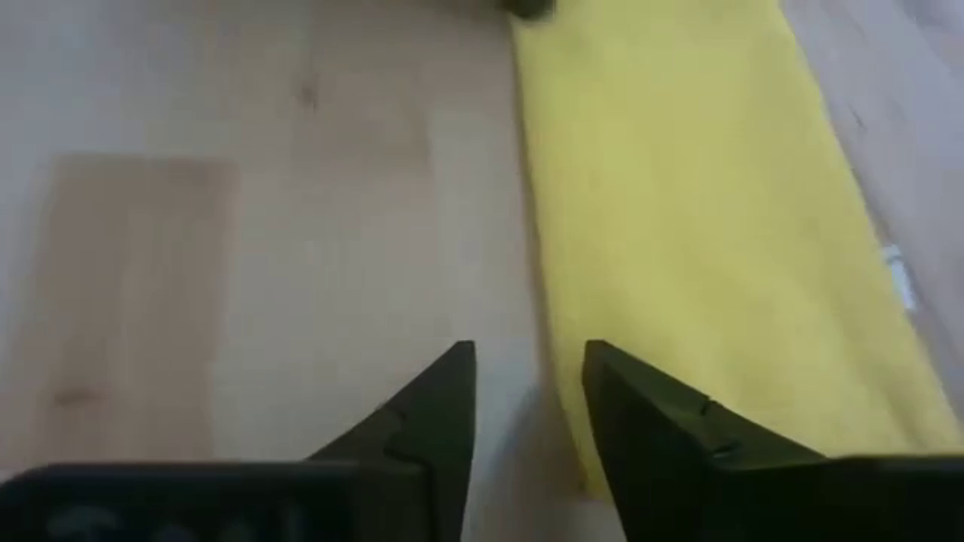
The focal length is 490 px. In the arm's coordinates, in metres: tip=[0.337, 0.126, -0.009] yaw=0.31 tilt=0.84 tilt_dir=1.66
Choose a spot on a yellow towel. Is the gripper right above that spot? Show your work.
Yellow towel: at (714, 265)
Where the gripper would land: (518, 366)
Gap right in the image ≈ 0.061 m
Gap up in the image ≈ 0.034 m
Image right, in the arm's axes = (cos(yaw), sin(yaw)) = (cos(0.31), sin(0.31)) = (0.952, 0.305)
Image up, in the arm's axes = (-sin(yaw), cos(yaw)) = (-0.305, 0.952)
Move = gap right × image right + gap up × image up = 0.061 × (0.952, 0.305) + 0.034 × (-0.305, 0.952) = (0.048, 0.051) m
Goal = tip + move = (0.337, 0.126) + (0.048, 0.051) = (0.385, 0.177) m
Distance to move = √(0.048² + 0.051²) = 0.070 m
Lined up (within 0.02 m)? 0.070 ≥ 0.02, so no
